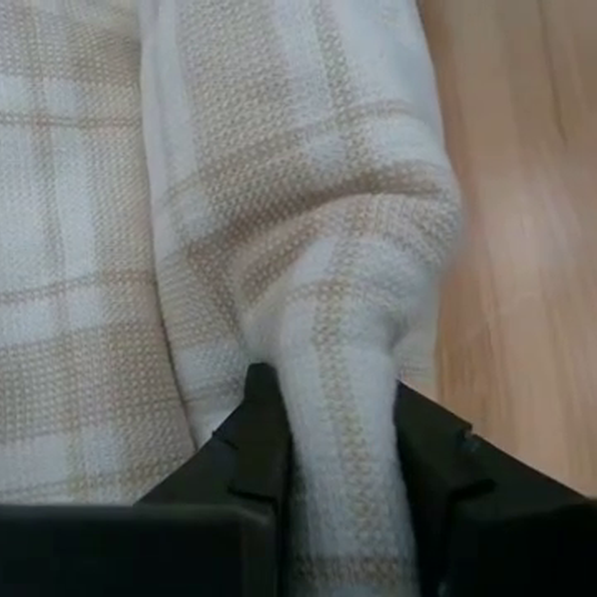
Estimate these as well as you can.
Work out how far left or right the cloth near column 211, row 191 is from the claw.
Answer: 2.2 centimetres to the left
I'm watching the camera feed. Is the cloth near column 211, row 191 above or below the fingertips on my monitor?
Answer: above
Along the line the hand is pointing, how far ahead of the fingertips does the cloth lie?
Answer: 1.1 centimetres
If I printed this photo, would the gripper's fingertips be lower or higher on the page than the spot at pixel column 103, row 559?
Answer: higher
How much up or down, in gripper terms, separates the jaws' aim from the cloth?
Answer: 4.0 centimetres up
